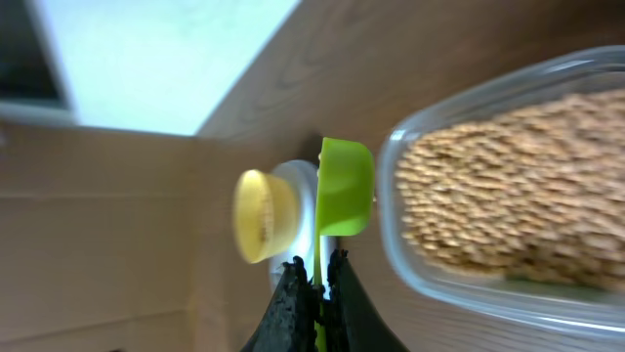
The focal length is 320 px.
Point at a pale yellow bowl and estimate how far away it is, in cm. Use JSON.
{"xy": [259, 209], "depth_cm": 46.6}
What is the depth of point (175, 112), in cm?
94.0
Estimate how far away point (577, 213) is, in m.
0.154
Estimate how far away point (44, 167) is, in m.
0.922
